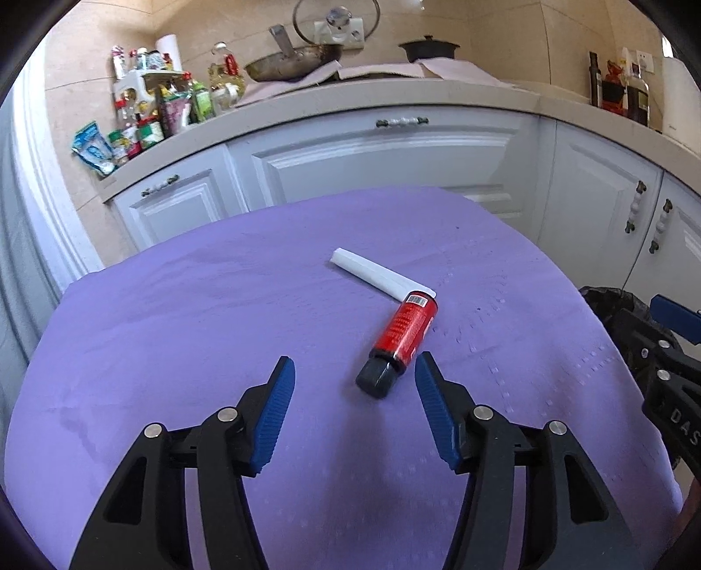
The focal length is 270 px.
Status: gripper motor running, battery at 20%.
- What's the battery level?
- The battery is at 20%.
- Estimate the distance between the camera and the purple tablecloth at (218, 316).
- 21.1 cm
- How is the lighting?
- The scene is evenly and fairly brightly lit, with only soft shadows on the table.
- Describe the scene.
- A purple-covered table holds a red cylinder with a black end and a white strip, with black and blue gripper fingers in the foreground. Behind it is a kitchen counter with white cabinets, holding bottles, packets and cookware. A curtain hangs on the left.
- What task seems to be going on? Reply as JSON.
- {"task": "handling small objects on a table", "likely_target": "red cylinder with a black end", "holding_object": false}
